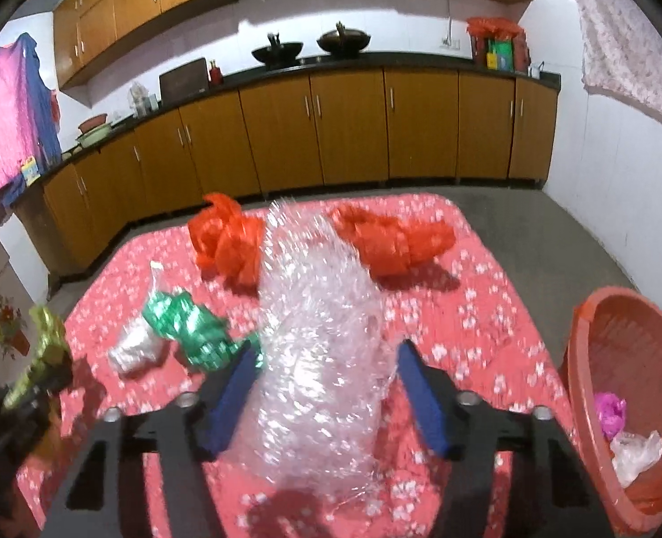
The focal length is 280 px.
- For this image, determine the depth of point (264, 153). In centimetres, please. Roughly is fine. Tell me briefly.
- The distance from the camera to point (264, 153) is 141 centimetres.
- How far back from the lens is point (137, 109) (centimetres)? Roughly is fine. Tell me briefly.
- From the lens, point (137, 109) is about 142 centimetres away.
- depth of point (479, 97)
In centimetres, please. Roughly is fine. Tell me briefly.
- Point (479, 97) has a depth from the camera of 113 centimetres.
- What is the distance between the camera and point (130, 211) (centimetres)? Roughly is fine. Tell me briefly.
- From the viewpoint of this photo, point (130, 211) is 160 centimetres away.
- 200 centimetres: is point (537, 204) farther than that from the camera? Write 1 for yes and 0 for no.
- 0
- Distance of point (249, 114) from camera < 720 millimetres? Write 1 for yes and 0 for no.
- 0
